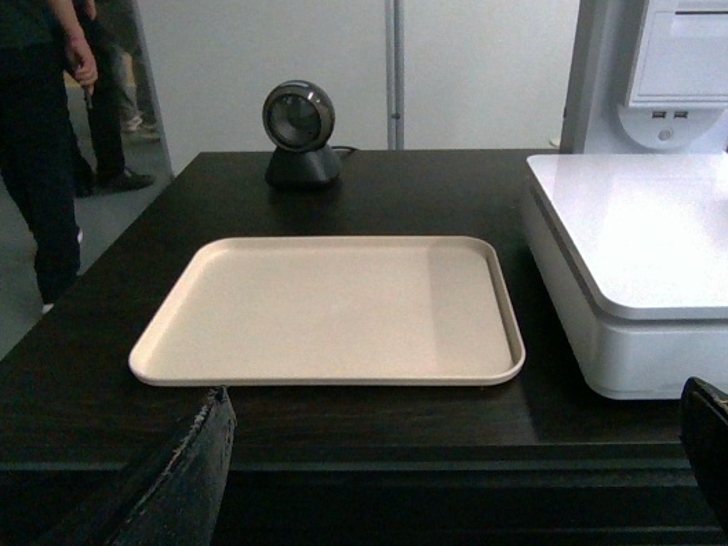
distance from camera to the spot at (459, 269): 0.541 m
distance from camera to the spot at (712, 323): 0.334 m
distance from camera to the spot at (539, 450): 0.357 m
distance from camera to the spot at (240, 335): 0.472 m
distance from camera to the spot at (498, 308): 0.481 m
